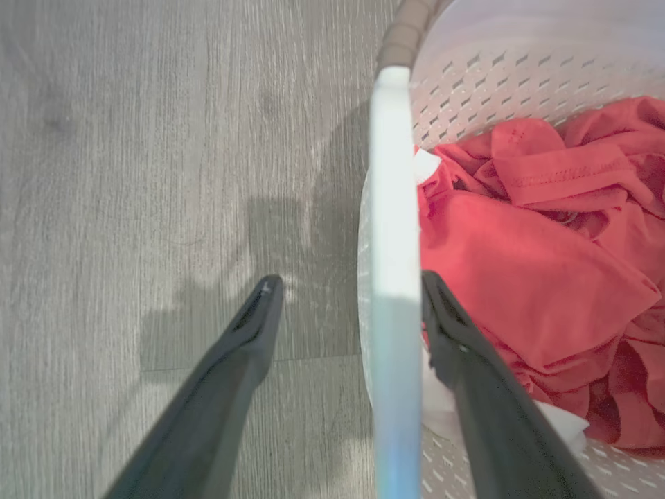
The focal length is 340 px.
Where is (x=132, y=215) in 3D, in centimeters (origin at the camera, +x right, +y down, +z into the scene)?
(-12.8, -2.2, 22.7)

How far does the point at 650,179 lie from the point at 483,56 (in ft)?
0.43

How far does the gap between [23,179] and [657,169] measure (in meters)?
0.39

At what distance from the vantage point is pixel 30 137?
0.739 ft

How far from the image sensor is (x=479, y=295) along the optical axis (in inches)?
7.01

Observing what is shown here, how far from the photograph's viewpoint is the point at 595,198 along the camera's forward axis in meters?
0.18

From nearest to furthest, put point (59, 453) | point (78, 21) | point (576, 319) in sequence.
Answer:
1. point (576, 319)
2. point (59, 453)
3. point (78, 21)

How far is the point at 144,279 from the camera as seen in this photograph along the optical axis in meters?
0.23

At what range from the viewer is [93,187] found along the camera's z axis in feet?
0.74

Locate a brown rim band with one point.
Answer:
(404, 34)

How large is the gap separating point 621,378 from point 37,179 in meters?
0.39

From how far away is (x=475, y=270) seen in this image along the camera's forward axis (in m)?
0.18

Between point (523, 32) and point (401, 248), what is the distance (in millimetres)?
131

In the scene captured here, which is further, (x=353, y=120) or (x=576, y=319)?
(x=353, y=120)

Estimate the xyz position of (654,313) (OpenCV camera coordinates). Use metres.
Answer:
(0.217, 0.044, 0.207)

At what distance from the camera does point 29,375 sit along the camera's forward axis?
0.707 ft

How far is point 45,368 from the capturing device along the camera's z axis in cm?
21.6

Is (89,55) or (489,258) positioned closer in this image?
(489,258)
